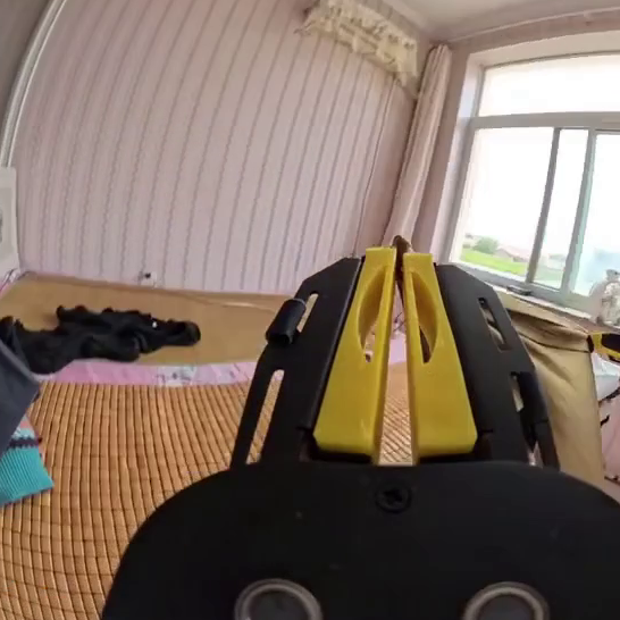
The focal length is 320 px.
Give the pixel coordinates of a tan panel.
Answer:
(562,395)

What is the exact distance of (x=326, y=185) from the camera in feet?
6.919

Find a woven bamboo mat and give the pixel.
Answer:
[84, 485]

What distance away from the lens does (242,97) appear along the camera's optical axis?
162.9 cm

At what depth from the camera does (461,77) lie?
188.3 cm

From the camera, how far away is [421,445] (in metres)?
0.064

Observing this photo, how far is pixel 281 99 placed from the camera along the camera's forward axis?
1.724m

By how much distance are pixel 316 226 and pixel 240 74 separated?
1.114 m

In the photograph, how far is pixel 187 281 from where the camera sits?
1.929 metres

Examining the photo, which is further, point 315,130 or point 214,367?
point 315,130

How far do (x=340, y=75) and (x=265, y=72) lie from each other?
1.785 feet

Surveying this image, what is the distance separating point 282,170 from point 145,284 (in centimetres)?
107.8

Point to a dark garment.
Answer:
(101, 332)

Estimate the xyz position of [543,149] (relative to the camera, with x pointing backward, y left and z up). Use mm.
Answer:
(-1624, -1607, 1108)

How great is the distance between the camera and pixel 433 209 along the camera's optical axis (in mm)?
2277

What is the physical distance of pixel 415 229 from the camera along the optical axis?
2.434 metres

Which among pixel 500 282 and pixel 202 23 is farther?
pixel 500 282

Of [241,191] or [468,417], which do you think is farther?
[241,191]

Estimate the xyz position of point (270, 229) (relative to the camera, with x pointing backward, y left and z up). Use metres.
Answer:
(-2.048, 0.265, 0.502)

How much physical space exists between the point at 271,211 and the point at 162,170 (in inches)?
28.17
